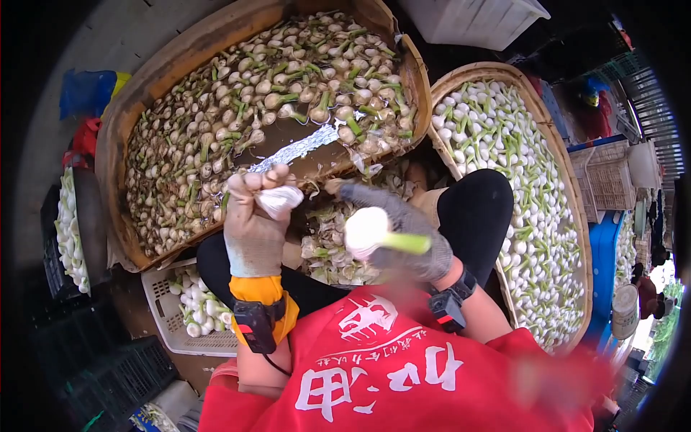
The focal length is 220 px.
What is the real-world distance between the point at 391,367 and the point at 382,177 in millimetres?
621

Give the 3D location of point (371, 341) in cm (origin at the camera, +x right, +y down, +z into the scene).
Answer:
(2.4, 13.6, 24.5)

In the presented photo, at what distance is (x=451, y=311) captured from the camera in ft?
0.782

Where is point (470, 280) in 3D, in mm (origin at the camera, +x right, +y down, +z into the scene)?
(159, 68, 261)

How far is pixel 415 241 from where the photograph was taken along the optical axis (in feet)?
0.585

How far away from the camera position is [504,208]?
36.3cm

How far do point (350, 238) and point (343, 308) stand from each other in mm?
143

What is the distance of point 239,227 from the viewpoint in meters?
0.227

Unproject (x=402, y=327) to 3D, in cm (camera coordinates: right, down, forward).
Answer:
(6.1, 12.0, 24.7)

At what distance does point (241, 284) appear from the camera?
9.41 inches

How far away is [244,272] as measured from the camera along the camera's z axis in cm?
23.6

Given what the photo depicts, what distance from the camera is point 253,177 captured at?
0.231 metres

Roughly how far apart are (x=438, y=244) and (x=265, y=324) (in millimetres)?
220

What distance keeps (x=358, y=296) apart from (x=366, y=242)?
14.8 cm

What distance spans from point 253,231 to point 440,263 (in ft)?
0.715

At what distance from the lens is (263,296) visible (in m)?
0.249

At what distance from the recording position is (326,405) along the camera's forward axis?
152mm
